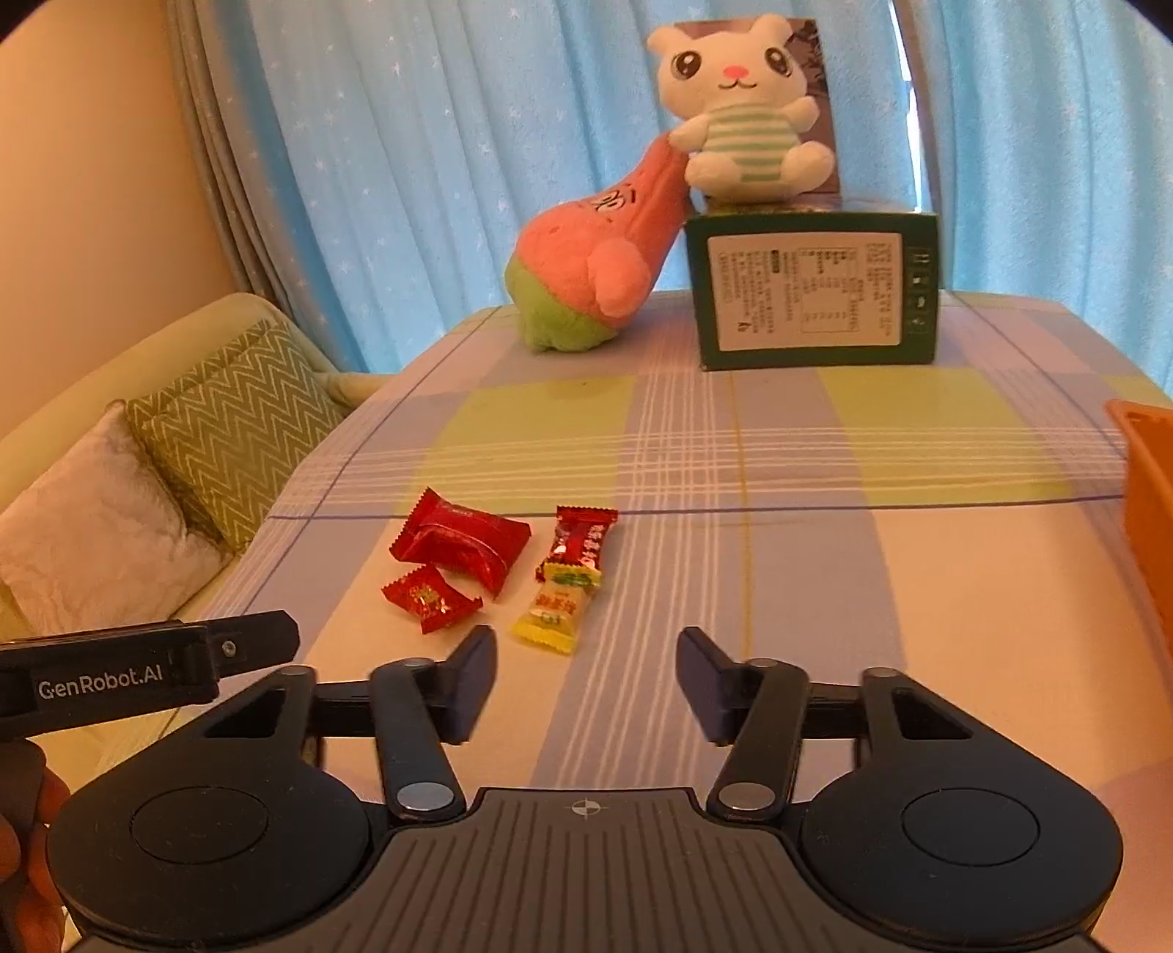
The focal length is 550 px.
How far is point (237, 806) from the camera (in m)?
0.05
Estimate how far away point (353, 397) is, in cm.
113.3
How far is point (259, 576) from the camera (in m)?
0.33
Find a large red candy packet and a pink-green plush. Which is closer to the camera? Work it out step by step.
Large red candy packet: at (466, 541), depth ≈ 27.7 cm
Pink-green plush: at (584, 266), depth ≈ 45.0 cm
Comparison: 27.7 < 45.0
Answer: large red candy packet
